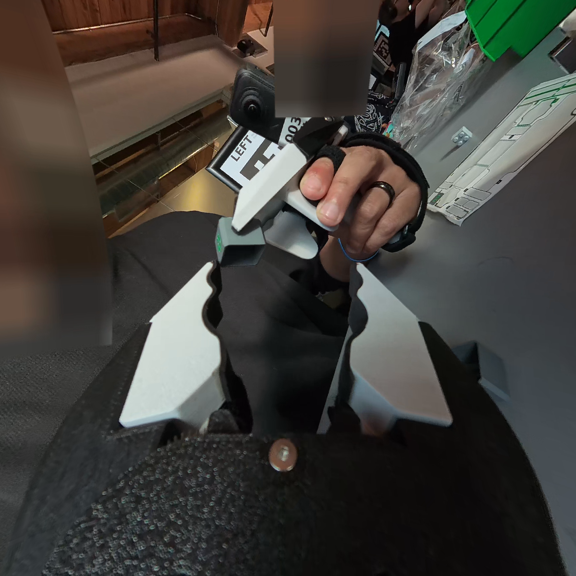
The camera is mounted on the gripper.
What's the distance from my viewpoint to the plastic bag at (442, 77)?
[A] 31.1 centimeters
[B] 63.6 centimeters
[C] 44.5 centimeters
[C]

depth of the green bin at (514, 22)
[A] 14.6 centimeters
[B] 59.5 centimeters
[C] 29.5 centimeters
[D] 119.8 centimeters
[C]

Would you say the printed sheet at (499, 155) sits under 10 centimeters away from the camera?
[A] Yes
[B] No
[B]

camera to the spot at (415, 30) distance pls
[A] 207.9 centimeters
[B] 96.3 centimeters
[A]

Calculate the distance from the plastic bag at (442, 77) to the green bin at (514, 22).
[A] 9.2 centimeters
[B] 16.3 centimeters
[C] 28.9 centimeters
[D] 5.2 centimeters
[B]

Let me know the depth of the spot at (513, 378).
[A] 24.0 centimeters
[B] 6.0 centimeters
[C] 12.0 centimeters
[C]

